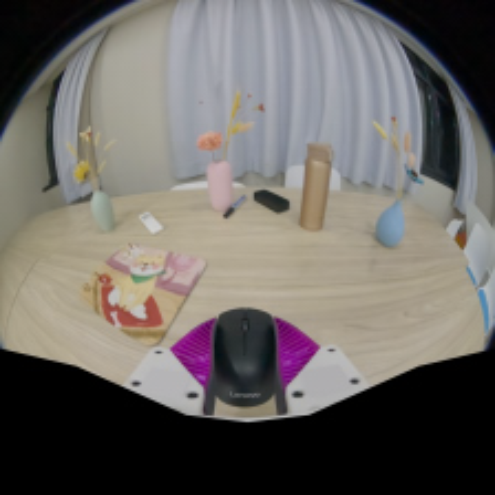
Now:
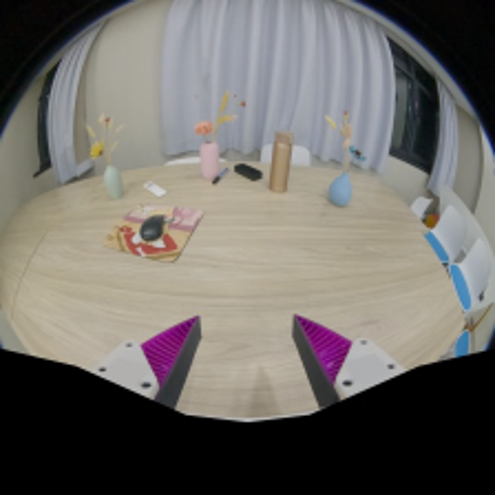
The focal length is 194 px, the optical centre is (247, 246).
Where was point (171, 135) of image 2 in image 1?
[181, 155]
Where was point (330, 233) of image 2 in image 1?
[385, 292]
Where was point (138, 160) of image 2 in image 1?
[147, 182]
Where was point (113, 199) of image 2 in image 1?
[103, 233]
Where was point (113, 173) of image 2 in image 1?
[101, 200]
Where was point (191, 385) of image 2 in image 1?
out of view
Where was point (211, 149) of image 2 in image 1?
[220, 170]
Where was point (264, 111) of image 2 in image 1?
[286, 126]
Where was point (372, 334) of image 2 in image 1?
out of view
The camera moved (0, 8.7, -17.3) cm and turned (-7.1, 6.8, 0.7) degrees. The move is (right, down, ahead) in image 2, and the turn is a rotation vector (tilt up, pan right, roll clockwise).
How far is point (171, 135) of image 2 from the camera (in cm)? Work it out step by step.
Match in image 1: (181, 155)
Lens distortion: too large to triangulate
Estimated depth ≈ 102.7 cm
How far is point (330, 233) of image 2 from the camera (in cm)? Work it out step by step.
Match in image 1: (385, 292)
Lens distortion: too large to triangulate
Estimated depth ≈ 51.5 cm
